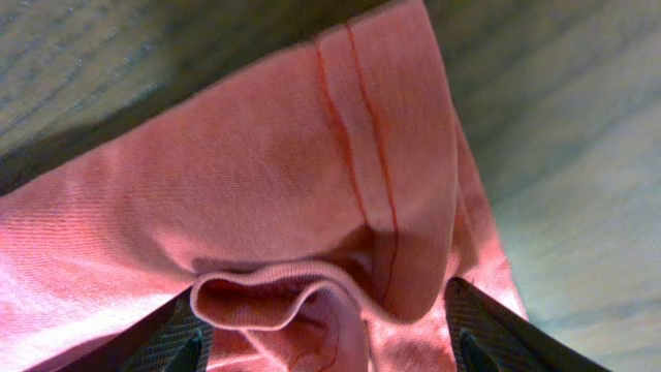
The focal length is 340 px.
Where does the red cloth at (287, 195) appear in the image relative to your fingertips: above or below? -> above
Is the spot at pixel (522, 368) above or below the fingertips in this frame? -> below
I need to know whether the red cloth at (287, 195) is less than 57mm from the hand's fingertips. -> yes
